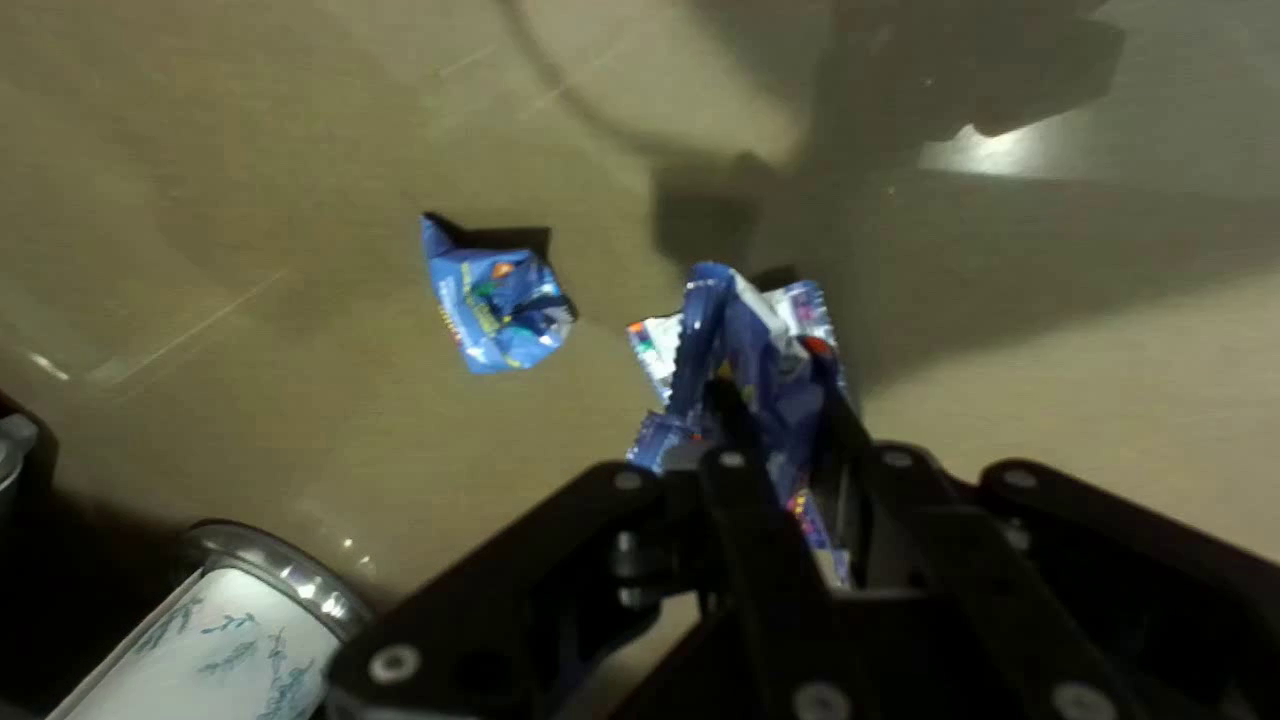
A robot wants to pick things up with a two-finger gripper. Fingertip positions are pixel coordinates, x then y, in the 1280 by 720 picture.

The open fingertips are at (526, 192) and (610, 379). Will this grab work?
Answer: No

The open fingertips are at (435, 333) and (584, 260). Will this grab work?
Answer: No

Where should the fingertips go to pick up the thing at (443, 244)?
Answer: [[461, 195], [538, 389]]

